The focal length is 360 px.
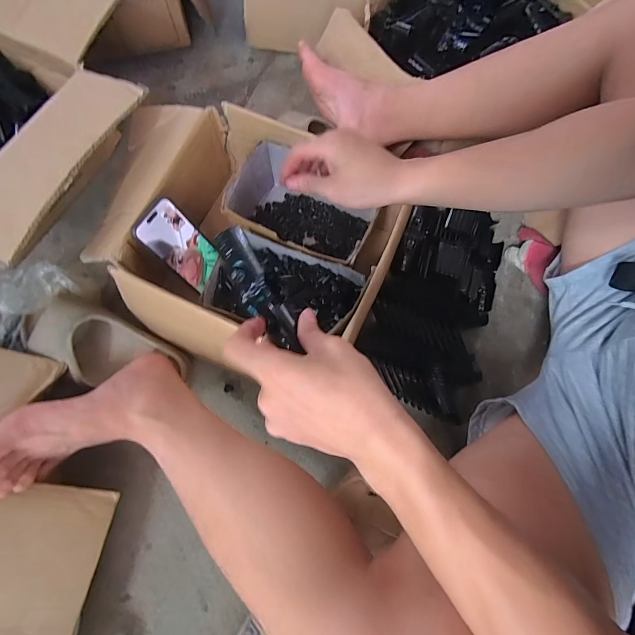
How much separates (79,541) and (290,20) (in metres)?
0.92

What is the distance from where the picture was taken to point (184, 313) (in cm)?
45.2

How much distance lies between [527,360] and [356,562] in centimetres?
41.8

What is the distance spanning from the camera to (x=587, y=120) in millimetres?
327

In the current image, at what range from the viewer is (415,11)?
618 mm

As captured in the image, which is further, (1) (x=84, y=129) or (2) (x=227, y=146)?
(2) (x=227, y=146)

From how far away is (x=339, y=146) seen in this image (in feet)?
1.23

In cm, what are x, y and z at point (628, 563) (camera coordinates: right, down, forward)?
(27.2, 21.5, 31.7)

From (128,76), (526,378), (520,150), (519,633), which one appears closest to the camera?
(519,633)

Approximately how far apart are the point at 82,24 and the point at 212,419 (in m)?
0.64

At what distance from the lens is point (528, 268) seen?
583 mm

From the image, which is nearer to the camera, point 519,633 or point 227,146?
point 519,633

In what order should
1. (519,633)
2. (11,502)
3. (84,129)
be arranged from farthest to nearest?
(84,129) > (11,502) > (519,633)

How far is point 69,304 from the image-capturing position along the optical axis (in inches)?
20.41

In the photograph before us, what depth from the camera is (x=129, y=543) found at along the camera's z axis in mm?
473

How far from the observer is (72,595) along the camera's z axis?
0.40 m

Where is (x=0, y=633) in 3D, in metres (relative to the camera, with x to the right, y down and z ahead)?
(-0.317, 0.317, 0.364)

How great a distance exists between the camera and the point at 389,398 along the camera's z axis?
252mm

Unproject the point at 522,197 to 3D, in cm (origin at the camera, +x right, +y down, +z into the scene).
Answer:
(20.7, -12.1, 36.7)

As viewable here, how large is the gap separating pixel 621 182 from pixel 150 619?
70.6 centimetres

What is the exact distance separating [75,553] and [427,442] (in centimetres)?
42.6

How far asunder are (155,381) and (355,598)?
32.0 centimetres

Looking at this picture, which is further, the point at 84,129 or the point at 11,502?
the point at 84,129
